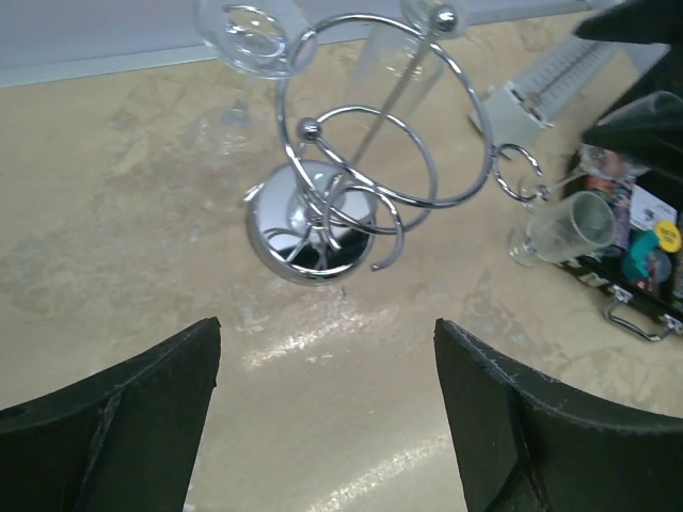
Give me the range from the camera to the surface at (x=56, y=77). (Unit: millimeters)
437
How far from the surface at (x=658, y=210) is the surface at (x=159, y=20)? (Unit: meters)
0.747
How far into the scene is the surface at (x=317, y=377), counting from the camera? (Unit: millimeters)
434
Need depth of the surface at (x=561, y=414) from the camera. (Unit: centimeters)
6.7
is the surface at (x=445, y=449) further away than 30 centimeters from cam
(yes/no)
yes
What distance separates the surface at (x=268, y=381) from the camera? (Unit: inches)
16.4
